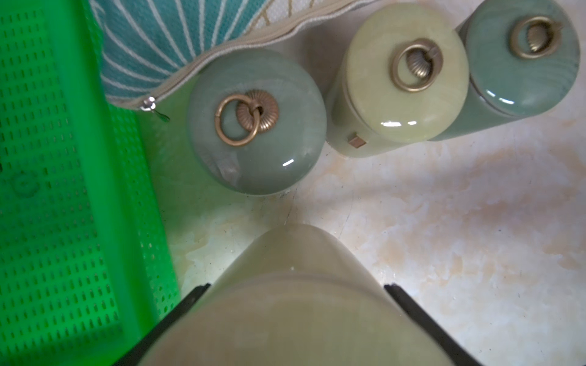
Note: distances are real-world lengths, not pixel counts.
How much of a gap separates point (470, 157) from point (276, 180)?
8.91 inches

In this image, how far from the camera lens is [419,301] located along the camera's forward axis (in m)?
0.210

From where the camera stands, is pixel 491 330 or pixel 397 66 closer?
pixel 397 66

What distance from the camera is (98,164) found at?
96 millimetres

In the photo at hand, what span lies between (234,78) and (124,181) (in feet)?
0.246

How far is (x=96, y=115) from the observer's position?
0.317 feet

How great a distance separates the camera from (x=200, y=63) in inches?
4.05

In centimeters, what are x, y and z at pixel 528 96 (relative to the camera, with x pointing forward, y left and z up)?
(12.7, -14.6, 4.9)

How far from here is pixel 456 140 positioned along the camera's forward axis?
0.218 meters

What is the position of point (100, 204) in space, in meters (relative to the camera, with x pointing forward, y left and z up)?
(0.096, 0.091, -0.010)

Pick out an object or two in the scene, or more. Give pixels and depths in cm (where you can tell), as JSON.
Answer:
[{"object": "pale tea canister", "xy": [294, 301]}, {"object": "cushion", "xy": [159, 41], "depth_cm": 8.8}, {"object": "basket", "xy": [63, 190], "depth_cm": 17.6}]

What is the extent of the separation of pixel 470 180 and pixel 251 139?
24.0cm

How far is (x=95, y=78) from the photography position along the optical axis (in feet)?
0.319

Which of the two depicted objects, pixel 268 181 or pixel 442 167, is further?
pixel 442 167

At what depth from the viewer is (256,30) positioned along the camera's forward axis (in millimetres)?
105

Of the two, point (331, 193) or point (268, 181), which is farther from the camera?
point (331, 193)

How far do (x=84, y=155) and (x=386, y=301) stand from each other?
137 millimetres

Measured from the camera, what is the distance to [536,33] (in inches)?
4.81
